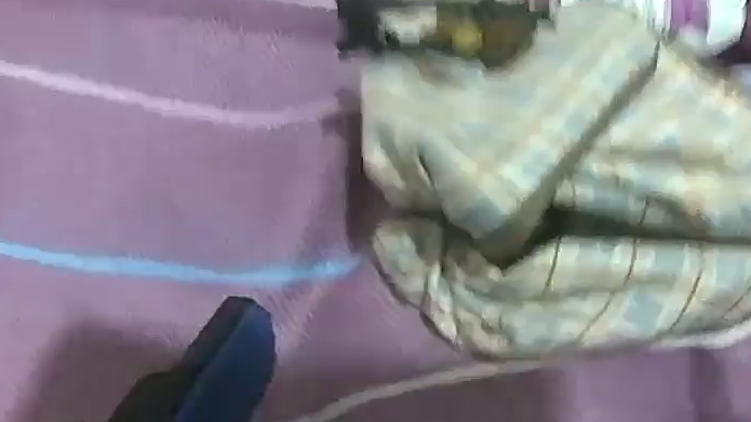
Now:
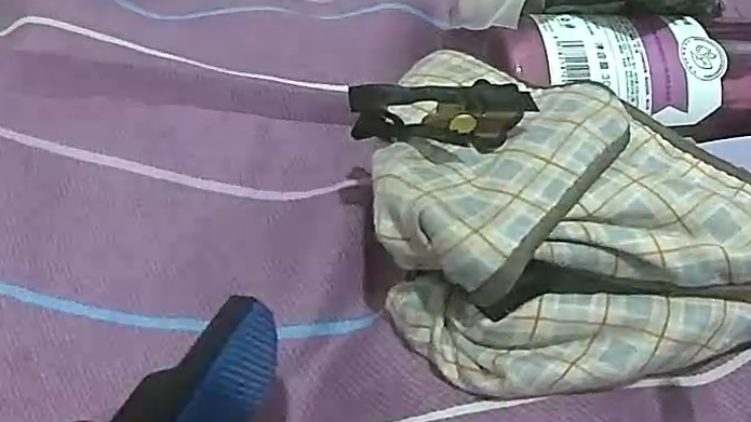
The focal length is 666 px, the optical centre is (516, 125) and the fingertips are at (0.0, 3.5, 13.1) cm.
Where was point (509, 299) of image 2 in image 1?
[522, 247]
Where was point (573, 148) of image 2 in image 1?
[596, 74]
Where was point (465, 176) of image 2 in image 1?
[471, 103]
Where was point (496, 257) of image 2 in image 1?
[510, 199]
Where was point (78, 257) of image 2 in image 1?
[31, 194]
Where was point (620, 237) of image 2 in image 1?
[651, 180]
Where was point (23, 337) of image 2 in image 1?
out of view
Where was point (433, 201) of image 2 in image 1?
[436, 131]
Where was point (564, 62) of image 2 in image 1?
out of view
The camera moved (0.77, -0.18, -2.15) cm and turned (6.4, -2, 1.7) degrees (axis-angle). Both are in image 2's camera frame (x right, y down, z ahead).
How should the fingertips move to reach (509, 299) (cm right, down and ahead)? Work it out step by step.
Match in image 1: (522, 247)
Lens distortion: small
Corrected for the turn = (522, 247) rotated by (-6.4, 2, -1.7) degrees = (551, 325)
Disparity in x = 551 - 509 = 42 px
Pixels from centre = 551 - 516 = 35 px
Depth = (focal length * move right - pixels from centre * move ahead) / disparity = (666 * 0.77 - 35 * (-2.15)) / 42 = (512.82 - (-75.25)) / 42 = 588.07 / 42 = 14.0 cm
Right of the camera = (x - centre x) * depth / focal length = (509 - 516) * 14.0 / 666 = -0.1 cm
Down from the camera = (y - centre y) * depth / focal length = (299 - 125) * 14.0 / 666 = 3.7 cm
From the fingertips = (right, down, depth) - fingertips = (-0.1, 3.7, 14.0) - (0.0, 3.5, 13.1) = (-0.1, 0.2, 0.9) cm
Between the fingers? maybe
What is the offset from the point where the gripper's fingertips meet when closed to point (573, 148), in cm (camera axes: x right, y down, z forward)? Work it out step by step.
Match in image 1: (596, 74)
Lens distortion: small
Corrected for the turn = (596, 74) rotated by (-6.4, 2, -1.7) degrees = (619, 146)
Disparity in x = 619 - 573 = 46 px
Pixels from centre = 619 - 516 = 103 px
Depth = (focal length * move right - pixels from centre * move ahead) / disparity = (666 * 0.77 - 103 * (-2.15)) / 46 = (512.82 - (-221.45)) / 46 = 734.27 / 46 = 16.0 cm
Right of the camera = (x - centre x) * depth / focal length = (573 - 516) * 16.0 / 666 = 1.4 cm
Down from the camera = (y - centre y) * depth / focal length = (148 - 125) * 16.0 / 666 = 0.6 cm
From the fingertips = (right, down, depth) - fingertips = (1.4, 0.6, 16.0) - (0.0, 3.5, 13.1) = (1.4, -2.9, 2.9) cm
Between the fingers? no
